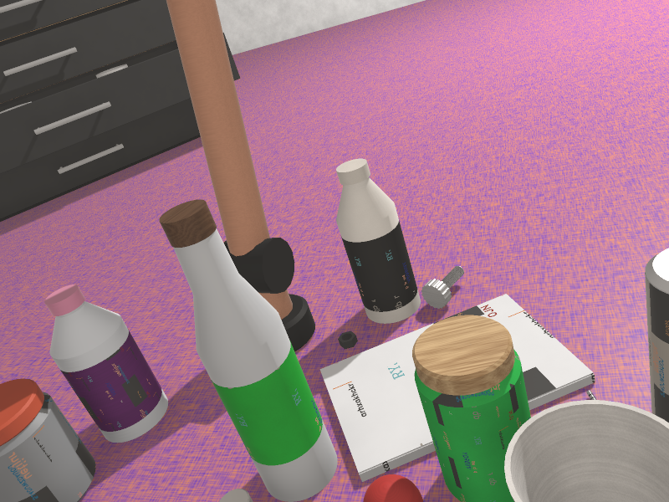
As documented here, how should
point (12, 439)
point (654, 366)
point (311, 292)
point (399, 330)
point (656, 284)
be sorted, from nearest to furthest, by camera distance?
point (656, 284), point (654, 366), point (12, 439), point (399, 330), point (311, 292)

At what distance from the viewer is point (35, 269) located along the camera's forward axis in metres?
1.039

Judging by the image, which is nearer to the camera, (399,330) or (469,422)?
(469,422)

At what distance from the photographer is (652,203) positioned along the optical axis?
0.632m

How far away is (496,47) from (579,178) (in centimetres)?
89.2

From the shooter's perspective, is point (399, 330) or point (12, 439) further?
point (399, 330)

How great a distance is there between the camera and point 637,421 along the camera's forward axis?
0.302m

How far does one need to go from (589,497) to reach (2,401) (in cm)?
44.3

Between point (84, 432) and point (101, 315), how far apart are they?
14.3 cm

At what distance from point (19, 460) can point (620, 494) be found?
16.80 inches

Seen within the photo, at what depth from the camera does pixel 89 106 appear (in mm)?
1288

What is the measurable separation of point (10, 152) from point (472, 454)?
124.0cm

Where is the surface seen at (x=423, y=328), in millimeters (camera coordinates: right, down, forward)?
(85, 74, 544)

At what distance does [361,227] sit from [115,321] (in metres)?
0.241

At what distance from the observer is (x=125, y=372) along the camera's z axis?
520 mm

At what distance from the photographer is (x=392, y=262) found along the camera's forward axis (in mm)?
551

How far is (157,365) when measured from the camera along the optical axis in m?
0.641

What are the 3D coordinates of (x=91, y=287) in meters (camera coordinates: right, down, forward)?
(-0.380, 0.057, 0.892)

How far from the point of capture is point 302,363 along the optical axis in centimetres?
56.7

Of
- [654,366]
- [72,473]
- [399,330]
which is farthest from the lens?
[399,330]

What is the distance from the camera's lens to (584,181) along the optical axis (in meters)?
0.721

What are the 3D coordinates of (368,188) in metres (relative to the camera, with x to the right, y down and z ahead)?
(0.032, -0.058, 0.531)

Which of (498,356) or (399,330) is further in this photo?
(399,330)
